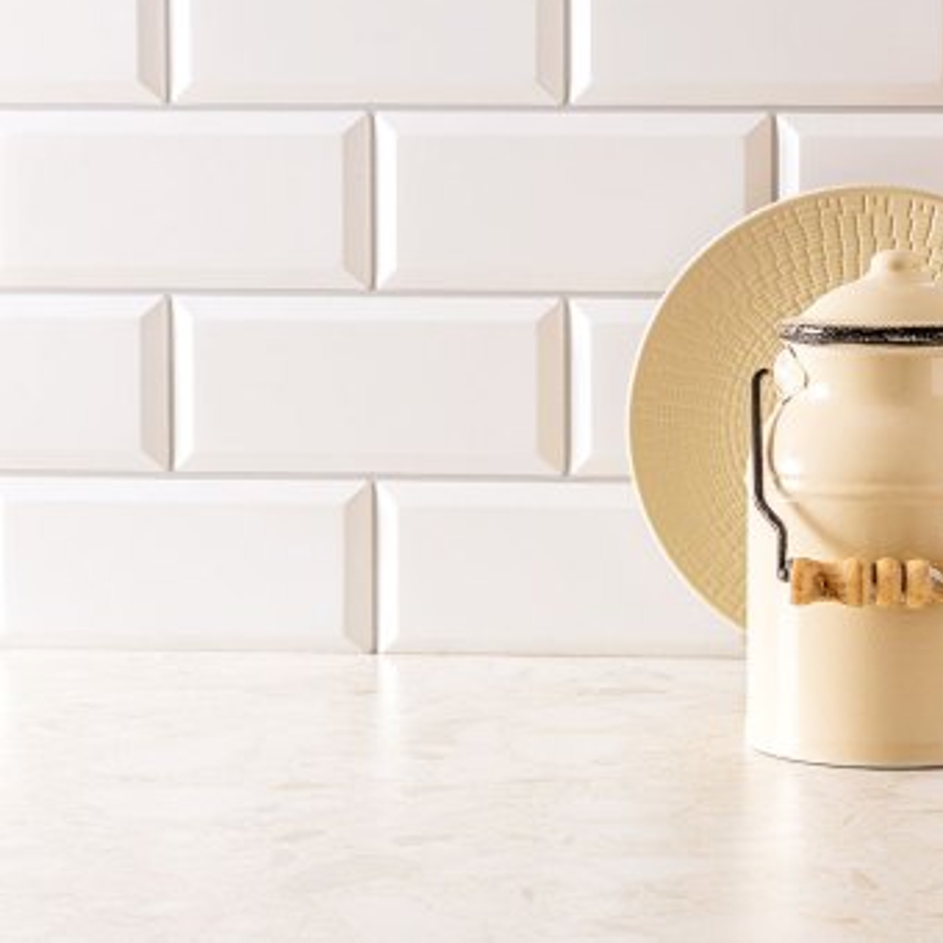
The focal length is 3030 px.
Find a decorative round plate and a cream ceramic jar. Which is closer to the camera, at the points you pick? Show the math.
Decorative round plate: at (747, 339), depth ≈ 117.0 cm
Cream ceramic jar: at (891, 533), depth ≈ 100.3 cm
Compare the depths: 100.3 < 117.0
Closer to the camera: cream ceramic jar
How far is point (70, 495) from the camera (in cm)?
119.8
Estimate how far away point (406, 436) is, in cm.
119.0
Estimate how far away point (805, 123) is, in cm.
117.7
